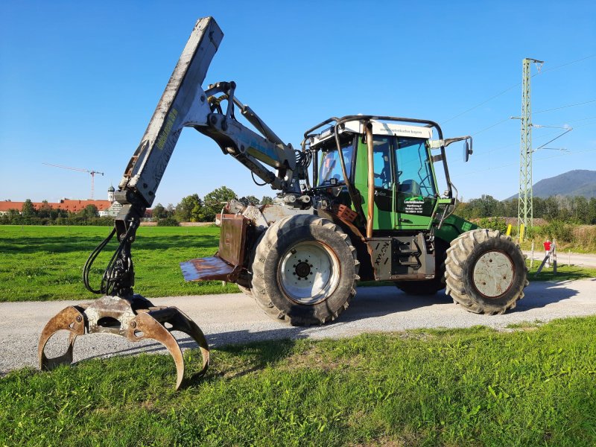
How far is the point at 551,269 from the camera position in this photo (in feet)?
52.9

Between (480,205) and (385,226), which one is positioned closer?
(385,226)

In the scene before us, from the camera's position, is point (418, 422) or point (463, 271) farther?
point (463, 271)

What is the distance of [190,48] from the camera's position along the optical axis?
19.1ft

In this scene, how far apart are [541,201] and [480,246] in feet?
217

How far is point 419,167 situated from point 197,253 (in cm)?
1623

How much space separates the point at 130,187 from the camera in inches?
189

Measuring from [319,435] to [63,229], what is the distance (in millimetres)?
64715

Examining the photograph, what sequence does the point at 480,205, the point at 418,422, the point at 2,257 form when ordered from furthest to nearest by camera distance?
the point at 480,205, the point at 2,257, the point at 418,422

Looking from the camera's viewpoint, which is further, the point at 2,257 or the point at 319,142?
the point at 2,257

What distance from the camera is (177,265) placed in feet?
56.8

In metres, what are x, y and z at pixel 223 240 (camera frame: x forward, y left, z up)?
(8.60, 1.36, -0.31)

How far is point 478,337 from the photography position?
609 centimetres

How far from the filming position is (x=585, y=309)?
8648 millimetres

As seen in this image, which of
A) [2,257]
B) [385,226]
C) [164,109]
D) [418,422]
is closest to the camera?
[418,422]

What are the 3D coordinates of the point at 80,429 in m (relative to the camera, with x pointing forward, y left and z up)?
(3.42, 1.59, -1.51)

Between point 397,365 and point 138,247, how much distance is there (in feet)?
83.2

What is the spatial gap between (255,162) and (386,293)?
502 cm

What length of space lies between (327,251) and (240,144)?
2159 millimetres

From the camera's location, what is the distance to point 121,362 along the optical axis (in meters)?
4.79

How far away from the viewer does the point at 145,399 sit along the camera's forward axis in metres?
3.99

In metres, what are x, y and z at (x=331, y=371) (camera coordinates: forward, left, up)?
(4.68, -0.34, -1.48)

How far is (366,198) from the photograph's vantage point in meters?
8.21
